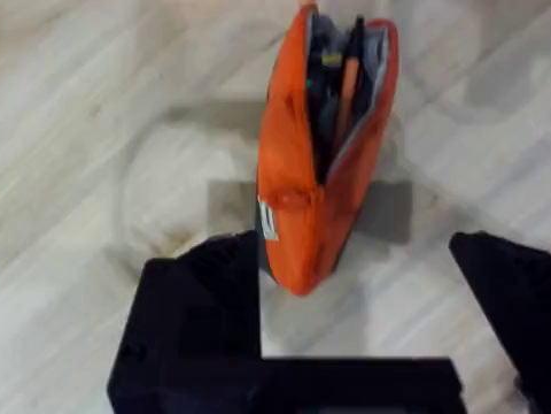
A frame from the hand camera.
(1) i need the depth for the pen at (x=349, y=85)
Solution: 34 cm.
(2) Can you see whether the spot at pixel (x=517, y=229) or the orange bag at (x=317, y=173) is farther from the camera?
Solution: The spot at pixel (x=517, y=229).
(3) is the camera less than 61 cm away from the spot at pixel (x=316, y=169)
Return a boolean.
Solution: True
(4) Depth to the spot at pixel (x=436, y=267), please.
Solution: 41 cm.
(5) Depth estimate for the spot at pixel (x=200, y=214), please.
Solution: 39 cm.
